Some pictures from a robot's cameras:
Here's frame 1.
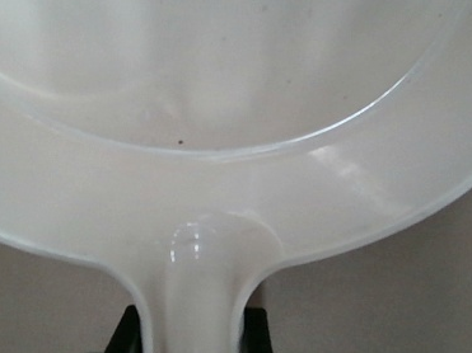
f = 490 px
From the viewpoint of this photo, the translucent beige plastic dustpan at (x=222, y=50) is 6.9in away.
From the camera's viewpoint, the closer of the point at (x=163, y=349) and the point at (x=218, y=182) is the point at (x=163, y=349).
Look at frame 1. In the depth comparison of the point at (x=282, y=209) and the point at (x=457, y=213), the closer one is the point at (x=282, y=209).
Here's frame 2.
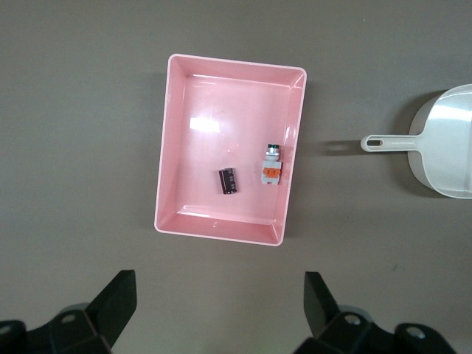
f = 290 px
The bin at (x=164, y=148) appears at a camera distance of 20.3in.
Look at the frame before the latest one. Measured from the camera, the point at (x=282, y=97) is 7.1in away.
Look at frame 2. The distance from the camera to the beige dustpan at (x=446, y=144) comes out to 23.6in.
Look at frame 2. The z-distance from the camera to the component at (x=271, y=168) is 22.8in.
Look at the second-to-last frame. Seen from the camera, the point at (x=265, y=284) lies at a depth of 8.1in.
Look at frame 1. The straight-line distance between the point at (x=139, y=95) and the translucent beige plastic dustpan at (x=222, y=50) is 1.4in.
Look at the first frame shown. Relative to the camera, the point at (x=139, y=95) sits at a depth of 7.1in.
